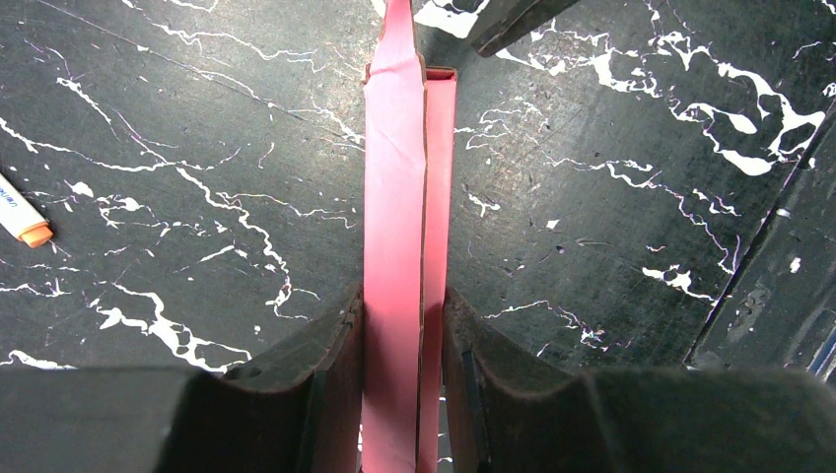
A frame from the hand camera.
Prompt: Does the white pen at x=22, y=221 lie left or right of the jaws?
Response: Left.

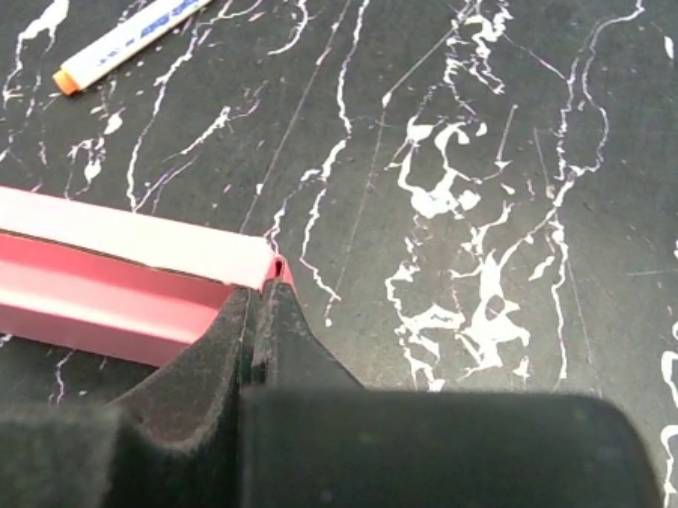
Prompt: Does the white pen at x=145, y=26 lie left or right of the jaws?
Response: Left.

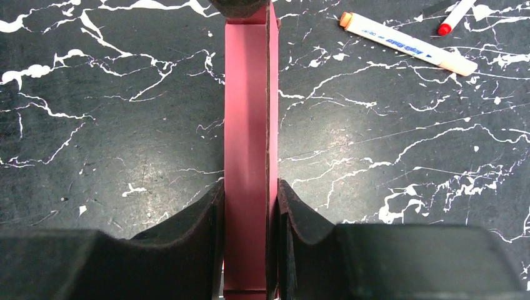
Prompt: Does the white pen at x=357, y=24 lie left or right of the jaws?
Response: Right.

